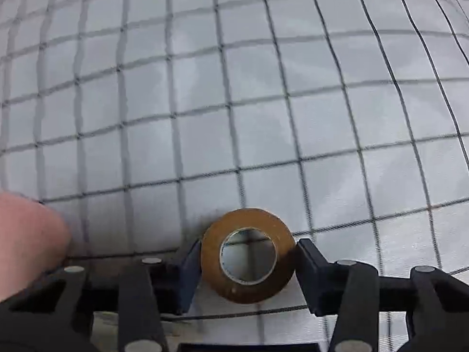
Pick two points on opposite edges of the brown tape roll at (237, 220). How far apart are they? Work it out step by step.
True size ≈ 3.7 cm
Edge pixels: (247, 208), (247, 303)
Size in the image = 303 - 208 = 95 px
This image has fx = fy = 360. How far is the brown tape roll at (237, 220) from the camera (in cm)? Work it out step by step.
Distance from the camera = focal length · true size / size in the image = 360 · 3.7 / 95 = 14.0 cm
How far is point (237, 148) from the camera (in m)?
0.193
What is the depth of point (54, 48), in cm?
22.1
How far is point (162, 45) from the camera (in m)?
0.215
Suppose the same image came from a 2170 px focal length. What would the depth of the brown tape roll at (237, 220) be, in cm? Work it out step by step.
Distance from the camera = focal length · true size / size in the image = 2170 · 3.7 / 95 = 84.5 cm
